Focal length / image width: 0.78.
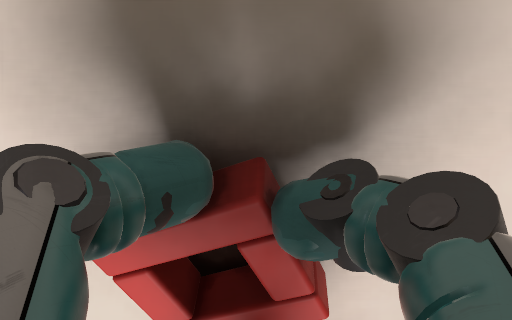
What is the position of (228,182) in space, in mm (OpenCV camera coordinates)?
(-8, 6, 115)

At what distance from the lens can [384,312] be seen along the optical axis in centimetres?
17.3

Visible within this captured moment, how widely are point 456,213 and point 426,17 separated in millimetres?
53

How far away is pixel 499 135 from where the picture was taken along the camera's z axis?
12.0 cm

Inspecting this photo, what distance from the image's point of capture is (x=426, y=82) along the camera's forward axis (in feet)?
0.364

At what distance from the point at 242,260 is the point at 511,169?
0.321ft

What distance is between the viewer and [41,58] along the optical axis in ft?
0.363

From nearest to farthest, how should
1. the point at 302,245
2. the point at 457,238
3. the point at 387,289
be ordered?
the point at 457,238
the point at 302,245
the point at 387,289

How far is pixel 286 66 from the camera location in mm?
110

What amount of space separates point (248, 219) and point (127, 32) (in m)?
0.059

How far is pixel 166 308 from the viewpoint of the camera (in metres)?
0.137

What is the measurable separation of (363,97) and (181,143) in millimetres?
53

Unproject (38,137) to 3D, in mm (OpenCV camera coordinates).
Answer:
(-68, -7, 126)

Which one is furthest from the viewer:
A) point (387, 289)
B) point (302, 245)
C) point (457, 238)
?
point (387, 289)

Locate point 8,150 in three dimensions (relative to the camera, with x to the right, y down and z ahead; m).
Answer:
(-0.047, -0.002, 0.077)

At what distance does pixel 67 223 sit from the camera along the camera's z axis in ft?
0.237

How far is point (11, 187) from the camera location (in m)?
0.071

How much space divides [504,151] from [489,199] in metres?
0.060

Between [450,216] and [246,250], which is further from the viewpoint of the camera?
[246,250]

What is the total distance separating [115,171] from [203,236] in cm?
3.6

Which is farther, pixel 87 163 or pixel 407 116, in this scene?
pixel 407 116

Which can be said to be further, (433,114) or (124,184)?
(433,114)

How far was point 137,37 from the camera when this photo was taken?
106 mm
